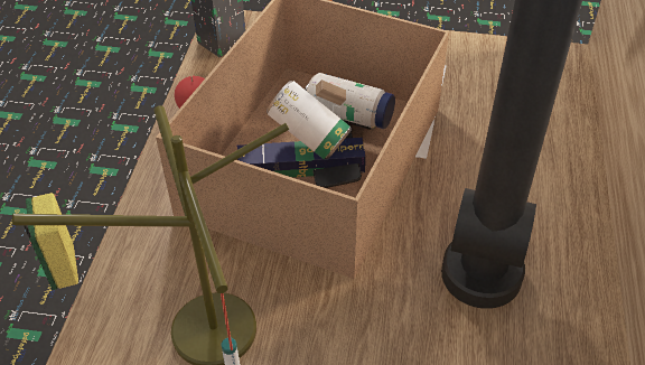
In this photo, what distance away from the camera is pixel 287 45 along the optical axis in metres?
1.408

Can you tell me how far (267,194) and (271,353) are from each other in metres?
0.214

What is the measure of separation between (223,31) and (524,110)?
73.6 centimetres

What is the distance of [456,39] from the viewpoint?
1512 mm

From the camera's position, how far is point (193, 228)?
0.895 m

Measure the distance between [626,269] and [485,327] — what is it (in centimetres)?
22.4

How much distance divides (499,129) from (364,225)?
0.867 feet

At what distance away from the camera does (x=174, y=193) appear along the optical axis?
1.158 m

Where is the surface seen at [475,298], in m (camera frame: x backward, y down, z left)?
(-1.068, 0.161, -0.213)

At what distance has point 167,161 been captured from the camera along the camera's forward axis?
110.9cm

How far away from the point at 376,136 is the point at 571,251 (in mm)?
377

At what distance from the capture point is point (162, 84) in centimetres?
286.1

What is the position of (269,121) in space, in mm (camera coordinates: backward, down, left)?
(-1347, -106, 92)

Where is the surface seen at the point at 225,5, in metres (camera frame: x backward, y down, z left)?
(-1.409, -0.321, 0.175)

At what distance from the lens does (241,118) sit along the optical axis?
132.1cm

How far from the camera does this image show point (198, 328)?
105.2 centimetres

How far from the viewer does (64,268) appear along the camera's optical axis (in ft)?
2.858

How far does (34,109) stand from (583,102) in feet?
6.676
